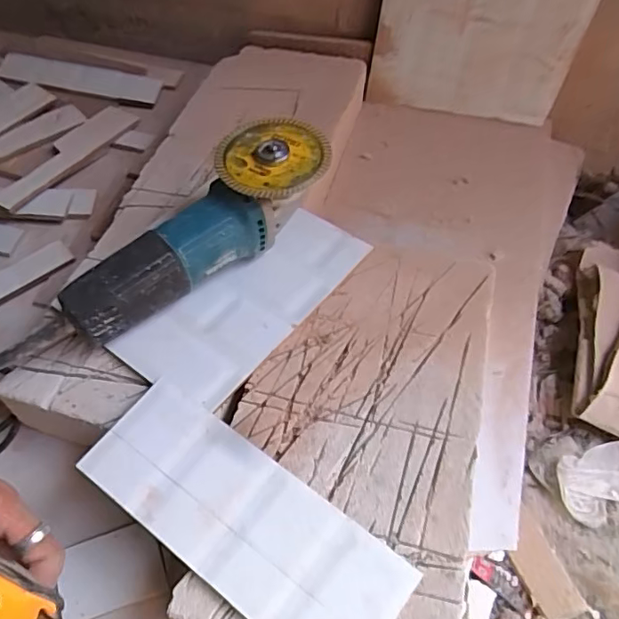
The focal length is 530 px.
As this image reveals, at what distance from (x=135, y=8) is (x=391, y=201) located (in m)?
0.519

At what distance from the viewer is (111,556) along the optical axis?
1.362 feet

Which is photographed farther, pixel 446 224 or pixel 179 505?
pixel 446 224

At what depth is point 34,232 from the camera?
64.1cm

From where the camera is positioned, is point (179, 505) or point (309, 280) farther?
point (309, 280)

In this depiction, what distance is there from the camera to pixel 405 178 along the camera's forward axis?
2.394 ft

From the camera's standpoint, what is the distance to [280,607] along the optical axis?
33.6 cm

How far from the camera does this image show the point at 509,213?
2.318ft

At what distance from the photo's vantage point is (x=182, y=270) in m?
0.449

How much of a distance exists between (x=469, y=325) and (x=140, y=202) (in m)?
0.372

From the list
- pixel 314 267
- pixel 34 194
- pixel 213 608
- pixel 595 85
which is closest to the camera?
pixel 213 608

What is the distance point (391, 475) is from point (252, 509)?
11.4cm

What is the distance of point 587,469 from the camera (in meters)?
0.642

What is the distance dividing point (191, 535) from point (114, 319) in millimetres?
186

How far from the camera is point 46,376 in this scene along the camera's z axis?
0.441 meters

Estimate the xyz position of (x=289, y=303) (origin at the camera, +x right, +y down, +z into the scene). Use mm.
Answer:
(-20, -3, 496)

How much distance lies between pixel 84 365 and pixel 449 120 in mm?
602

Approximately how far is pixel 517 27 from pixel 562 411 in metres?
0.479

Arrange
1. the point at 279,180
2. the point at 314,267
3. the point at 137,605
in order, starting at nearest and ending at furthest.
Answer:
the point at 137,605
the point at 279,180
the point at 314,267

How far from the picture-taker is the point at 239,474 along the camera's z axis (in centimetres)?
38.4

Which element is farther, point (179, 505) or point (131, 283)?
point (131, 283)

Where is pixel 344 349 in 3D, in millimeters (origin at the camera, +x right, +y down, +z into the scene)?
(30, 38, 482)

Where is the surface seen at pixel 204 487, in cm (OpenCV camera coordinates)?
(-7.8, 13.4, 37.6)
